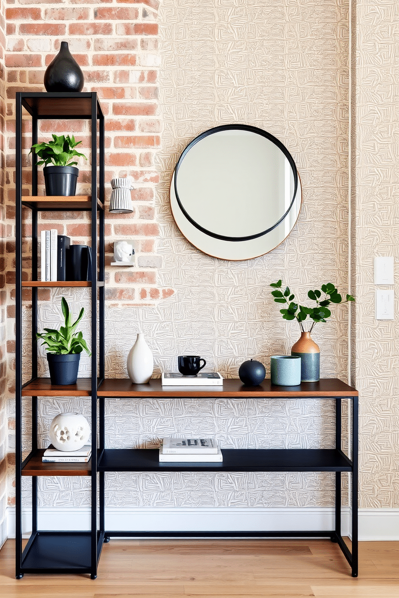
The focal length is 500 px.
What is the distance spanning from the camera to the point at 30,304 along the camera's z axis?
7.49 ft

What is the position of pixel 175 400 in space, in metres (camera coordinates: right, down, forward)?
(-0.11, 0.48, 2.31)

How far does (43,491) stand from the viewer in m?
2.30

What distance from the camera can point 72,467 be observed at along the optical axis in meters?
2.00

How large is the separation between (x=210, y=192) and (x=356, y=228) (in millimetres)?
683

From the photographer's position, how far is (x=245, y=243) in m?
2.31

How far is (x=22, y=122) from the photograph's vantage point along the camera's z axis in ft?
6.73

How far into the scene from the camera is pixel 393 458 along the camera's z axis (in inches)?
89.6

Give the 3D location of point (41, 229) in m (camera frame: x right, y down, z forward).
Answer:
(-0.74, -0.32, 2.29)

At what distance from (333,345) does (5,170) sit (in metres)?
1.72

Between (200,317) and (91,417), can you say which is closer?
(91,417)

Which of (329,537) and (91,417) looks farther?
(329,537)

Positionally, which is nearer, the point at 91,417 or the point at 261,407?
the point at 91,417

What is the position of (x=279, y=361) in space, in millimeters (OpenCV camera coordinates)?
(336, 264, 2087)

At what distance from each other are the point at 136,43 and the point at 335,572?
2443mm

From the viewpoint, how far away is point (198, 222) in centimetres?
229

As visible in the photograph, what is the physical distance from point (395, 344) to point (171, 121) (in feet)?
4.76

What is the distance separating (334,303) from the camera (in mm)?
2227

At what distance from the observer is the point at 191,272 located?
2314 millimetres

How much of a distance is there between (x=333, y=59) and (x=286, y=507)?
82.5 inches

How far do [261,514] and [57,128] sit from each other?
2024 mm
